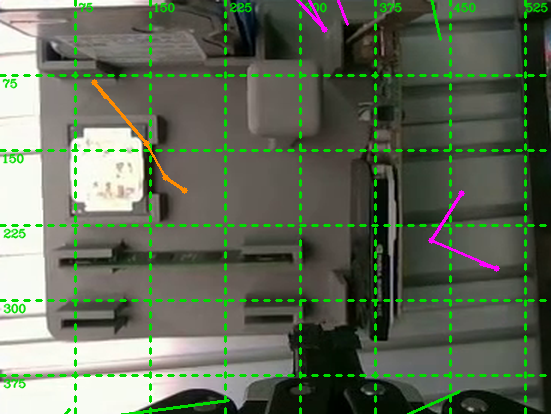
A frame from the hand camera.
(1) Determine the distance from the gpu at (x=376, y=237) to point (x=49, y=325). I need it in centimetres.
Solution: ~20.5cm
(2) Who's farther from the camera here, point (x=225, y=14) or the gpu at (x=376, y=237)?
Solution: The gpu at (x=376, y=237)
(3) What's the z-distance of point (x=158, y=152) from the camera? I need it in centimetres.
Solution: ~36.5cm
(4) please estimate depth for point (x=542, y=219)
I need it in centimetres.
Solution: ~35.3cm
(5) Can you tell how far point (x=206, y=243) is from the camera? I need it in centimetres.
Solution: ~36.9cm
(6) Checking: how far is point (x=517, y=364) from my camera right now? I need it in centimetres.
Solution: ~37.7cm
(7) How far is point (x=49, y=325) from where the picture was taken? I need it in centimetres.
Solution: ~36.0cm
